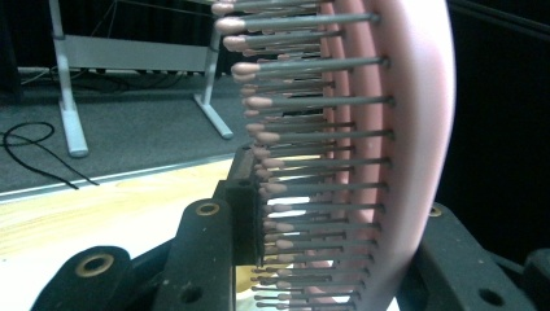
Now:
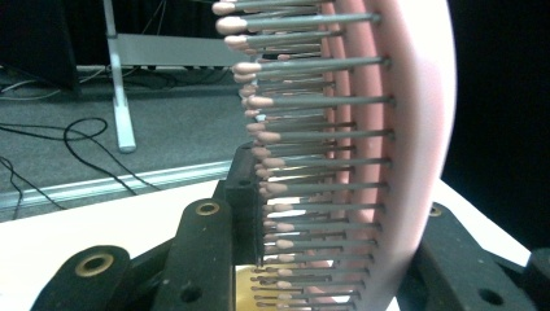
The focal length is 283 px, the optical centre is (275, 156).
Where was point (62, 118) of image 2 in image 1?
[1, 122]
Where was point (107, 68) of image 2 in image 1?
[51, 70]
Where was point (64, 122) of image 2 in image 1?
[2, 127]
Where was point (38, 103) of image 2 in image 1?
out of view
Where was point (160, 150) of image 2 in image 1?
[114, 154]
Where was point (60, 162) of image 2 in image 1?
[2, 169]
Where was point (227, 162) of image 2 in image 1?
[183, 165]
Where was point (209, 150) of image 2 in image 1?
[166, 153]
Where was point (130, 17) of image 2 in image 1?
[76, 19]
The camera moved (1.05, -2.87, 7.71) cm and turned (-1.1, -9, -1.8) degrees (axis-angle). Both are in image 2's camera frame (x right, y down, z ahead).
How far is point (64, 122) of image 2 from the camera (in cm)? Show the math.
Match in image 1: (2, 127)
Lens distortion: small
With the camera's turn undone = (2, 127) rotated by (1.1, 9, 1.8) degrees = (78, 118)
Parallax in x = 78 - 64 = 14 px
Pixels from centre = 78 - 275 = -197 px
Depth = (focal length * move right - pixels from centre * move ahead) / parallax = (283 * 1.05 - (-197) * 7.71) / 14 = (297.15 - (-1518.87)) / 14 = 1816.02 / 14 = 129.7 cm
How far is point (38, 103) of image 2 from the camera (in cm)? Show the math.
Match in image 1: out of view, so can't triangulate
Depth by eye ~ 137.3 cm
